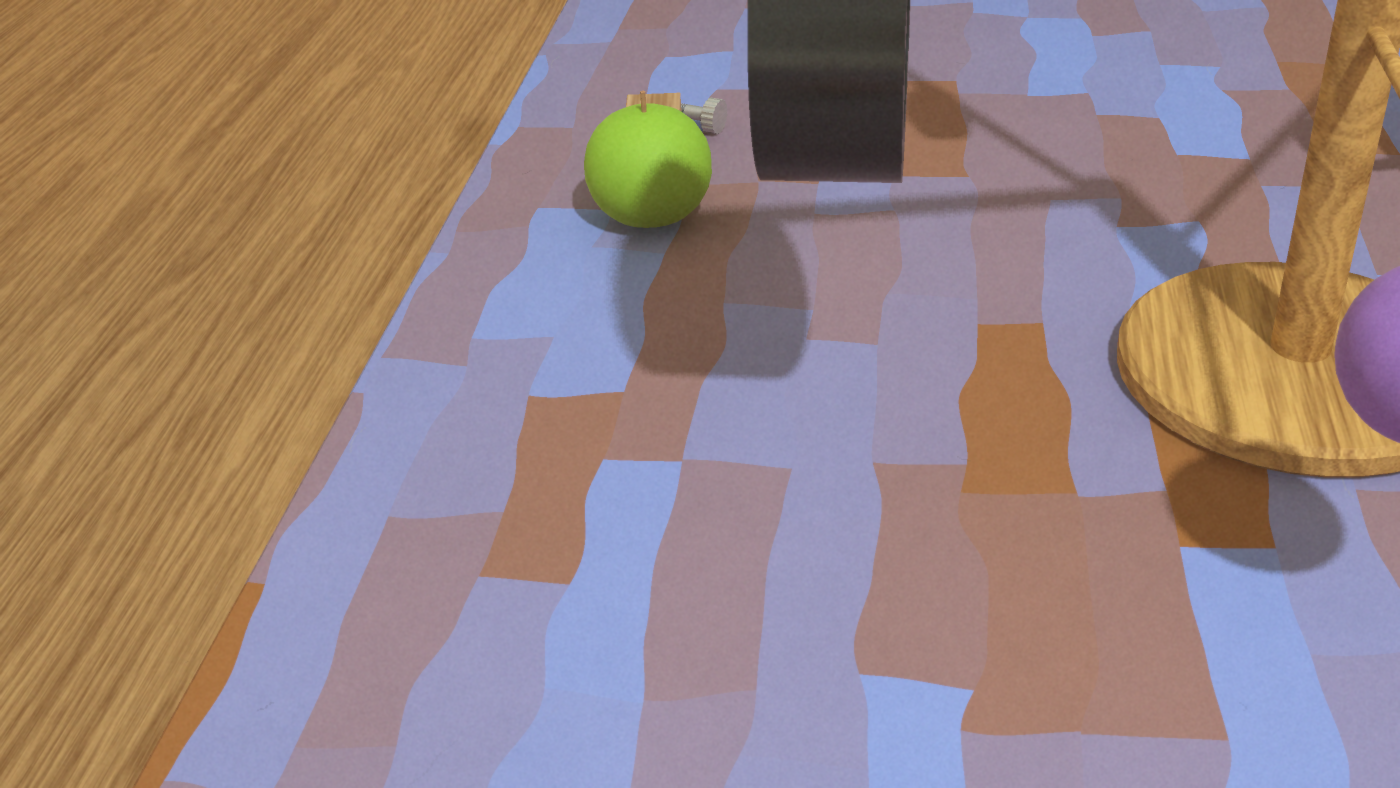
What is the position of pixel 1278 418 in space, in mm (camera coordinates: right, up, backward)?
(222, -9, -593)

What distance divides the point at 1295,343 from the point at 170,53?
2.569m

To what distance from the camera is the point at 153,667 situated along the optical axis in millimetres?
1508

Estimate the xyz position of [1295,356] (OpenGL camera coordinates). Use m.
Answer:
(0.240, 0.015, -0.623)

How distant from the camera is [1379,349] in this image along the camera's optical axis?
442mm

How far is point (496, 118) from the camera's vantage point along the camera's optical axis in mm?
2516

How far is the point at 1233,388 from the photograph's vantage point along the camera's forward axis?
61.0 cm

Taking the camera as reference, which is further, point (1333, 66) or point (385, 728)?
point (1333, 66)

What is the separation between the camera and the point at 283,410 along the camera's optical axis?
185.9cm

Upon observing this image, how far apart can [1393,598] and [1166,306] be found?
0.573ft

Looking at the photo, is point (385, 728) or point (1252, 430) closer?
point (385, 728)

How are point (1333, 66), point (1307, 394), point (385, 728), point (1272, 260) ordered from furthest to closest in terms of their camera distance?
point (1272, 260) → point (1307, 394) → point (1333, 66) → point (385, 728)

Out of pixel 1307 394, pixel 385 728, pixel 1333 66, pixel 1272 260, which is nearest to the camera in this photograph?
pixel 385 728

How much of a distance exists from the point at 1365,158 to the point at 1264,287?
10.7cm

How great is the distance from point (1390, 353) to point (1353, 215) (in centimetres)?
16.5

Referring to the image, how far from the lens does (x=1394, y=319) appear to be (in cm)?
44.0

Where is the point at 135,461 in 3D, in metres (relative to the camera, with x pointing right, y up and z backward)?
(-0.652, -0.078, -1.788)

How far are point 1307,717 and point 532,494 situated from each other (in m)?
0.286

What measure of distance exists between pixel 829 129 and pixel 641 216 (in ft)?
0.868

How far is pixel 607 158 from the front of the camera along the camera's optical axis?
0.736 m

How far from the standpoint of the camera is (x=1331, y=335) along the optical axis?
618 mm

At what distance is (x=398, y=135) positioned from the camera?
8.136ft

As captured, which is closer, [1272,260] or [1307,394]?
[1307,394]
